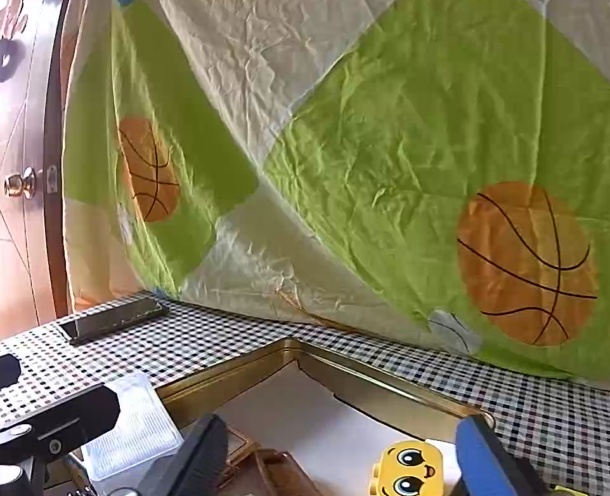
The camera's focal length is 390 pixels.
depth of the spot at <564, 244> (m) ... 0.312
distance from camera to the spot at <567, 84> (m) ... 0.290
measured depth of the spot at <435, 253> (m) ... 0.375
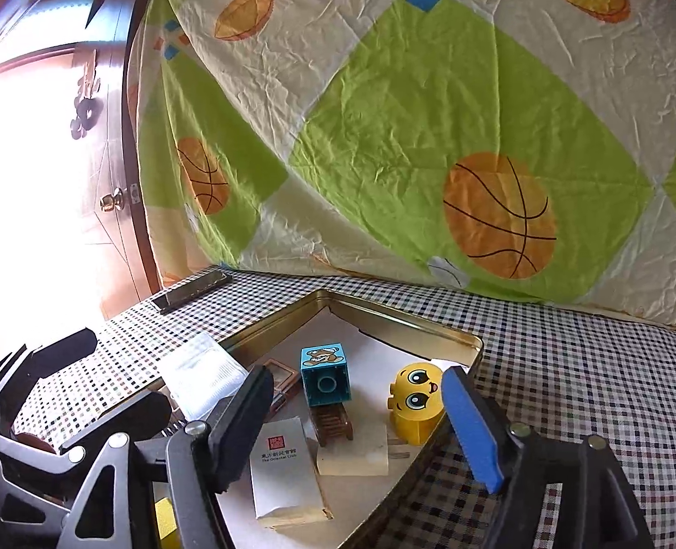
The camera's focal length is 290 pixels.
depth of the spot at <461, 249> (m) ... 0.349
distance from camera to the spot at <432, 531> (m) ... 0.117
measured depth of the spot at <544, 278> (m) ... 0.310
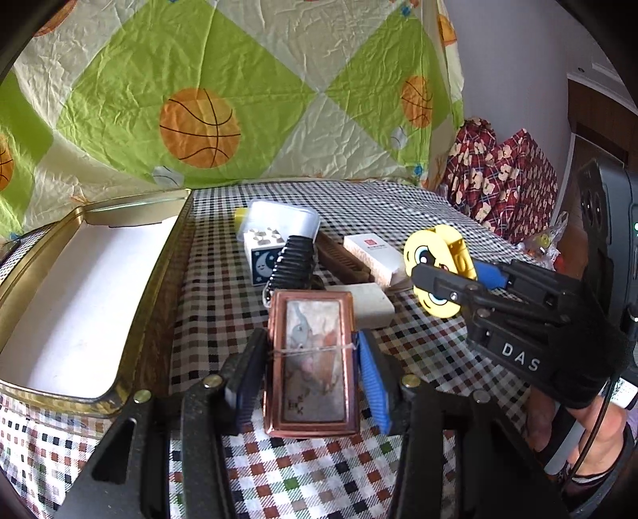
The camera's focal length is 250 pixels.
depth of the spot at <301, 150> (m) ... 0.466
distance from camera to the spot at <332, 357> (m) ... 0.106
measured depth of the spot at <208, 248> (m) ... 0.255
